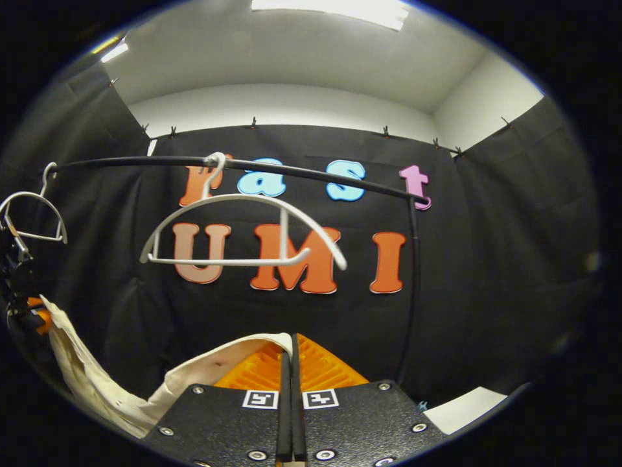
camera-nearest of the spot at pixel (336, 143) and the black rail at (313, 172): the black rail at (313, 172)
depth of the spot at pixel (328, 191): 1.02 m
depth excess of the spot at pixel (273, 104) over the spot at pixel (226, 191): 0.64 m
spatial distance the spot at pixel (273, 104) to the black rail at (313, 172): 1.82 m
the spot at pixel (281, 146) range from camera: 1.06 m
the spot at pixel (132, 353) camera distance: 0.55 m
